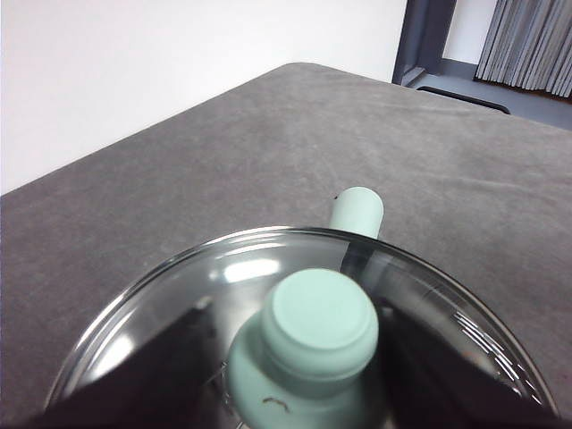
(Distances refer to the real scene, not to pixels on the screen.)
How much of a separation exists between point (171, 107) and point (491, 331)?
567 millimetres

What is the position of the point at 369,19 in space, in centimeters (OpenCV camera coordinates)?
(20.4, -52.0, 108.3)

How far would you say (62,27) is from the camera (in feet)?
1.415

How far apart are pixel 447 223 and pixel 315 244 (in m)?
0.299

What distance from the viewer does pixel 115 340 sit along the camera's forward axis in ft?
0.455

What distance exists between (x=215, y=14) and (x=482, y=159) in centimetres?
43.9

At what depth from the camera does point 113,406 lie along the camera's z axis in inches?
2.83

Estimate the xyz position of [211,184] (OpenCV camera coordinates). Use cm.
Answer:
(-9.6, -3.6, 47.8)

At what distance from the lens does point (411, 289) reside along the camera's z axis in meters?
0.161

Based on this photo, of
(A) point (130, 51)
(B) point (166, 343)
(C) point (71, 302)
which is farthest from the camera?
(A) point (130, 51)

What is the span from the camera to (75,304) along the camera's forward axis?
1.090 feet

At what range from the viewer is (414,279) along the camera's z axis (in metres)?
0.164

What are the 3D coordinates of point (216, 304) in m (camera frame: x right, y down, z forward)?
(-0.030, 0.036, 0.162)

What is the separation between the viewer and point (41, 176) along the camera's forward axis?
47.8 centimetres

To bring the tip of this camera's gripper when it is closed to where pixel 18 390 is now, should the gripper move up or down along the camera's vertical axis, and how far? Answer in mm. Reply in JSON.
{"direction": "down", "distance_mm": 89}

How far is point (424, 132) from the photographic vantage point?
60.9cm

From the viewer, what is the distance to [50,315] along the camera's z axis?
0.323m

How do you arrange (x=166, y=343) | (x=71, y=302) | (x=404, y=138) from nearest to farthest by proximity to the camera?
(x=166, y=343) → (x=71, y=302) → (x=404, y=138)

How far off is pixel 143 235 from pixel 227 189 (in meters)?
0.112

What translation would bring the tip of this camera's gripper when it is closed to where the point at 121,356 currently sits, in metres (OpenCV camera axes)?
(-0.058, 0.018, 0.013)

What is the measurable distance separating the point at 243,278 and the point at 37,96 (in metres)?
0.399

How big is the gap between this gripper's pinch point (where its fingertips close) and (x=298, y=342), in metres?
0.023

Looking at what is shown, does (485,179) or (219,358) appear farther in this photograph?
(485,179)

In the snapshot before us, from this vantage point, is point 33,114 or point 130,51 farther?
point 130,51

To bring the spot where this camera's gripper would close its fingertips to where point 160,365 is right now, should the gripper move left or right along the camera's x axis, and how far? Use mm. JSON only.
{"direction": "left", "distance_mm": 29}

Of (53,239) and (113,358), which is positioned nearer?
(113,358)

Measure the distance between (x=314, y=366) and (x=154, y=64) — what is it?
549mm
